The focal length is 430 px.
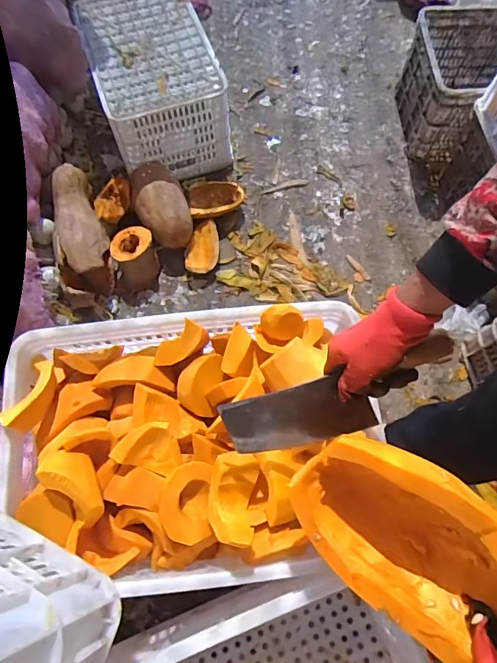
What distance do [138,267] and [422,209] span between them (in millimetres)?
898

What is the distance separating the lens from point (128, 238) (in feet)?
3.785

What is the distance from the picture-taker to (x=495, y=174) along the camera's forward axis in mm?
347

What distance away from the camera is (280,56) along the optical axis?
1.496 meters

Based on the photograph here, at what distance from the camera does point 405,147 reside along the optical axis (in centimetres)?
138.6

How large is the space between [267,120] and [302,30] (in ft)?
1.399

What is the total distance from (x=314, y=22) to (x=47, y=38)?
0.934m

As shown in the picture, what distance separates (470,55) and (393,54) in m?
0.260

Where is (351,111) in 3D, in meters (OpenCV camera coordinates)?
(0.350, -0.748, 1.444)

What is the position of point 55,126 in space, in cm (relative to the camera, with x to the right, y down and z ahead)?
(-51.8, -55.0, 113.9)

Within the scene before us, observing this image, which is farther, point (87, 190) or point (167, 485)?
point (87, 190)

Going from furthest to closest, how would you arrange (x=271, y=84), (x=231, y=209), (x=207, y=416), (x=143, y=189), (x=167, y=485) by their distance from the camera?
(x=271, y=84)
(x=231, y=209)
(x=143, y=189)
(x=207, y=416)
(x=167, y=485)

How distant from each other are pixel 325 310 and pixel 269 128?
1.006 metres

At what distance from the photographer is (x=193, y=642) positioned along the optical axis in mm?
493

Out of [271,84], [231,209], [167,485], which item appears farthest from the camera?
[271,84]

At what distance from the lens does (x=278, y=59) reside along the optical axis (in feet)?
4.911

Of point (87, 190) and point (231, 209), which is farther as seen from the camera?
point (231, 209)

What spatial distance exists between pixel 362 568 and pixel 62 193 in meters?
1.084

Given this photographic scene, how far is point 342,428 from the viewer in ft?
1.594

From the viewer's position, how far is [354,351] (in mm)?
429

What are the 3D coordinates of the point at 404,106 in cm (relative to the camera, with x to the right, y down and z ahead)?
(51.6, -74.5, 140.9)

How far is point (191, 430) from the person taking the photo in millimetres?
602

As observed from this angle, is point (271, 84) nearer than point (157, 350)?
No
